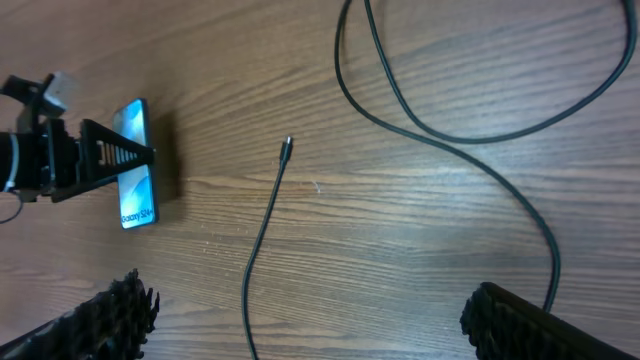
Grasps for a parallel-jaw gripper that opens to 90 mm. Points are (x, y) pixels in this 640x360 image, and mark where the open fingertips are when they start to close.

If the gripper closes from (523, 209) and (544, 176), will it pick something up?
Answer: No

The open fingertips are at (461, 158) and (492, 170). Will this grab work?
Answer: No

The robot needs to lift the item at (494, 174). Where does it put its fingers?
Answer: [[467, 177], [486, 150]]

